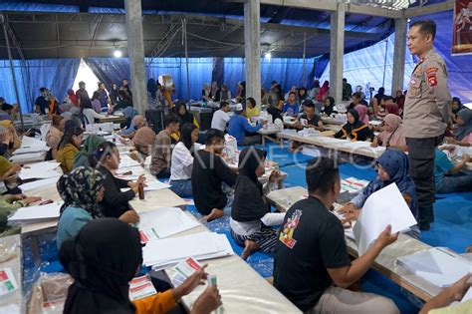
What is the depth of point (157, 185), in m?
3.688
